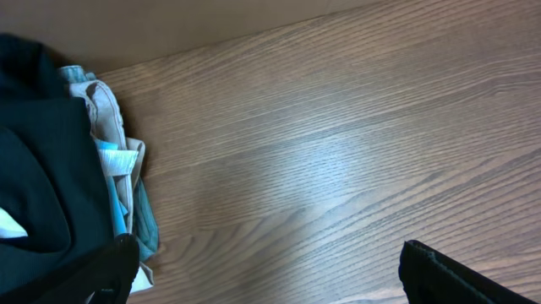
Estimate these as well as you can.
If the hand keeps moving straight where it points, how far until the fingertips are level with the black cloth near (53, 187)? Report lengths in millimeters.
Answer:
106 mm
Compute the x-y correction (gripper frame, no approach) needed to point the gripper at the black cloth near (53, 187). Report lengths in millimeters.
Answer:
Left: 168 mm, down: 44 mm
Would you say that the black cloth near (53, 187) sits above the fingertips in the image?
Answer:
Yes
